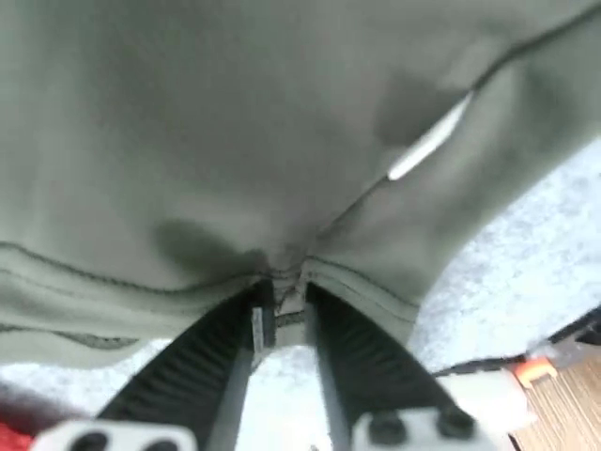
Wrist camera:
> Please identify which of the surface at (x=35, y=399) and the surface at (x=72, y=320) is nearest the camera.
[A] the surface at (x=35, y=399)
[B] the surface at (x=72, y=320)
B
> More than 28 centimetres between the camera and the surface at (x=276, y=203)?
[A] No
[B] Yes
A
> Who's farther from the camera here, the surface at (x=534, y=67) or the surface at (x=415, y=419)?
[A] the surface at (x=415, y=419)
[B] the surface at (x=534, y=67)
B
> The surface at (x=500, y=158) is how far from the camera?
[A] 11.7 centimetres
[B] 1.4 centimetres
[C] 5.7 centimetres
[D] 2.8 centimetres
A
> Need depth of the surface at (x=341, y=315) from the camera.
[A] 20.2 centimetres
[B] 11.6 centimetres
B
